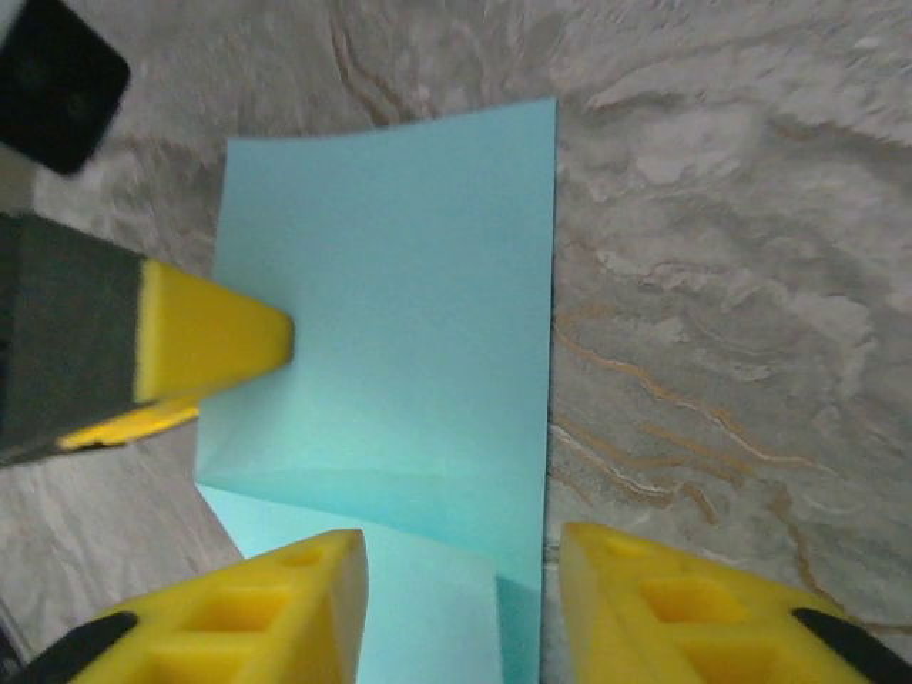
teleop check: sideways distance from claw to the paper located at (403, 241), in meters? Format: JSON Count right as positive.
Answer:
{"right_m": -0.016}
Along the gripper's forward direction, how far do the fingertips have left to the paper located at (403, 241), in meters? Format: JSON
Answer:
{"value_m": 0.088}
